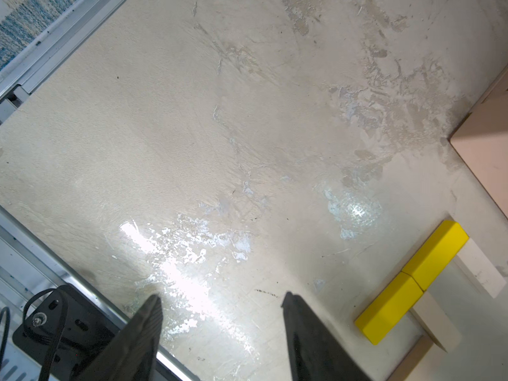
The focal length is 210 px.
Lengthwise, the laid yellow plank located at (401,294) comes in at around 9 centimetres.
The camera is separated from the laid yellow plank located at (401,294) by 27 centimetres.
